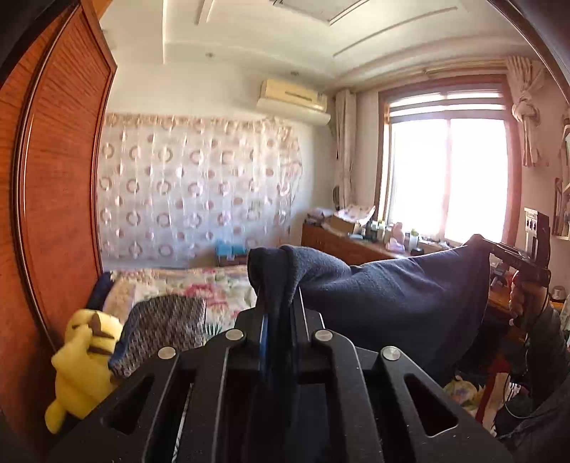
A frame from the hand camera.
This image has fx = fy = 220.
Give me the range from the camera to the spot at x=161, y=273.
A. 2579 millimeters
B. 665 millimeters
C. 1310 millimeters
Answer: C. 1310 millimeters
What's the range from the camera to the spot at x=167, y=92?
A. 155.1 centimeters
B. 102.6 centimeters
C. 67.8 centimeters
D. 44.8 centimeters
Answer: A. 155.1 centimeters
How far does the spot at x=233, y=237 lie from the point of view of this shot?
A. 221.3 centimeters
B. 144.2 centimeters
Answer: A. 221.3 centimeters
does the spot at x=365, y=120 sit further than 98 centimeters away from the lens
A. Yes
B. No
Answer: A. Yes
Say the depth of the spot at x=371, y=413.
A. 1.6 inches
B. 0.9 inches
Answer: A. 1.6 inches
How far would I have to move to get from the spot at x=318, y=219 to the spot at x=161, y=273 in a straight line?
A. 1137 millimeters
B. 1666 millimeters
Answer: B. 1666 millimeters
